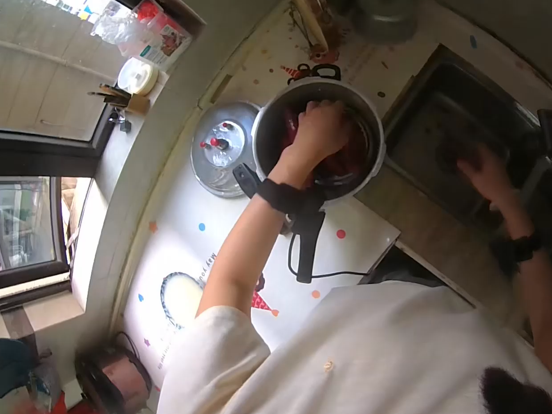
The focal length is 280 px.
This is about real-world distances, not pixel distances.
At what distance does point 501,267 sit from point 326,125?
14.74 inches

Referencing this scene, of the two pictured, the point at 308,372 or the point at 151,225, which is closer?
the point at 308,372

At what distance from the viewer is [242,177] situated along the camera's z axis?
631mm

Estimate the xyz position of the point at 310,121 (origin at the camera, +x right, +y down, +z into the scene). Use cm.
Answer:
(4.9, -13.1, 40.4)

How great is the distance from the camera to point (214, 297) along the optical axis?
0.327m

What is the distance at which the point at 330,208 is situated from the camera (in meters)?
0.600

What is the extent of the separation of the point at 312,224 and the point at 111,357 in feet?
3.190

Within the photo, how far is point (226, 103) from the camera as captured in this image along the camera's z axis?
0.699 m

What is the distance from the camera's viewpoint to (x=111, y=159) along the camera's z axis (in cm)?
61.0

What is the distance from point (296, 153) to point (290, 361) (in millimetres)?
265

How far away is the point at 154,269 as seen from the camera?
0.794 m

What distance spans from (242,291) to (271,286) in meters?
0.327

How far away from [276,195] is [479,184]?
1.252 ft

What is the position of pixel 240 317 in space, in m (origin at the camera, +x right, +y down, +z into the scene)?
(-0.043, 0.121, 0.286)

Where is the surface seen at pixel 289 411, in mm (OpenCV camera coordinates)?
(4, 151, 163)

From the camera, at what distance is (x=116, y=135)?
0.606 meters

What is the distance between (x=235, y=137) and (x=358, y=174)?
0.298 m

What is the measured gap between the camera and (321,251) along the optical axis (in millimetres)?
580

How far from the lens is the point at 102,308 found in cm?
79.2
